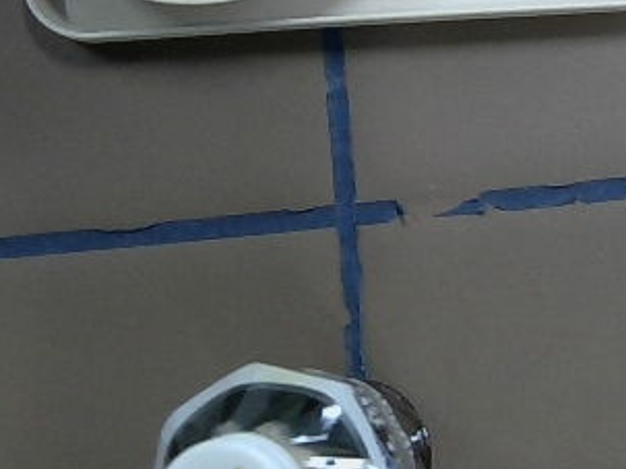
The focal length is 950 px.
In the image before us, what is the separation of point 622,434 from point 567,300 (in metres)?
0.06

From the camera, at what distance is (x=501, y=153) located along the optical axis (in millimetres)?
411

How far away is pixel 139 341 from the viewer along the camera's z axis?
42.4 cm

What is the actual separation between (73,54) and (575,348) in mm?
264

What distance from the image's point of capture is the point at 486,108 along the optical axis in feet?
1.36

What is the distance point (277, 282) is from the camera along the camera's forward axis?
0.42m

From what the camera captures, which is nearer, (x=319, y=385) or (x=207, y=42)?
(x=319, y=385)

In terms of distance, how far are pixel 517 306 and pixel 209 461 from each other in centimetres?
22.8

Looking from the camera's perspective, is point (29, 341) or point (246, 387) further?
point (29, 341)

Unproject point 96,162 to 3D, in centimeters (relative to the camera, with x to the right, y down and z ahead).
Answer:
(-9.8, -3.3, 44.2)

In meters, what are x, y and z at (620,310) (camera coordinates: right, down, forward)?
(0.128, 0.032, 0.391)

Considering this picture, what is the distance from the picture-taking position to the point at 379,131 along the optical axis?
42.2 cm

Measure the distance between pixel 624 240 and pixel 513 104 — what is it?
0.251 feet

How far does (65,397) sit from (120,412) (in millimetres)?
26

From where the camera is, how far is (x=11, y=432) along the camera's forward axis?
1.401 ft

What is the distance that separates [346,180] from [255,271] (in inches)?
2.21

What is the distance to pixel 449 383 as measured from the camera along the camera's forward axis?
15.69 inches

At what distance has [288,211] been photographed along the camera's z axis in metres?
0.42

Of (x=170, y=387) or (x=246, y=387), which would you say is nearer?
(x=246, y=387)

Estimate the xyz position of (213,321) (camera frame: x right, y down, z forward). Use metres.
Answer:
(-0.042, 0.037, 0.420)

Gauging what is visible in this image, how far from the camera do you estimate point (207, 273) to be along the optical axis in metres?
0.42
